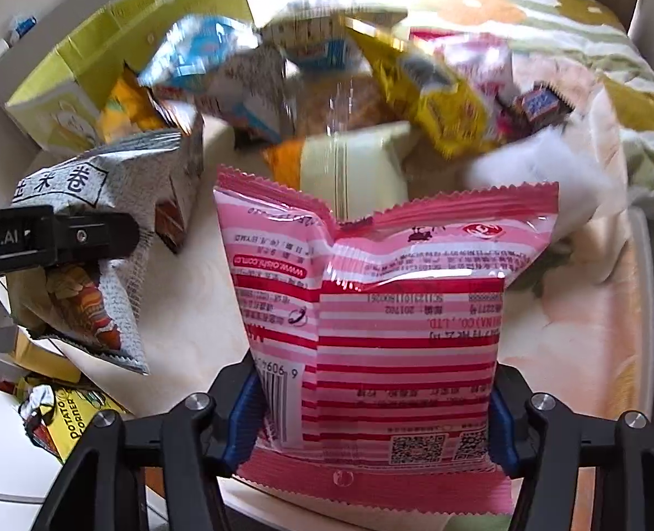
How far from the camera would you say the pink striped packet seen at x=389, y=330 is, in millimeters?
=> 77mm.
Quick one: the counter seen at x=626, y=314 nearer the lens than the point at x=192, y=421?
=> No.
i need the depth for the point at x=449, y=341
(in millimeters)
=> 74mm.
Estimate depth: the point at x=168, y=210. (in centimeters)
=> 22.8cm.
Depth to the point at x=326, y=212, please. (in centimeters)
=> 10.5cm.
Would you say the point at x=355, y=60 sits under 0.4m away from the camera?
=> Yes.
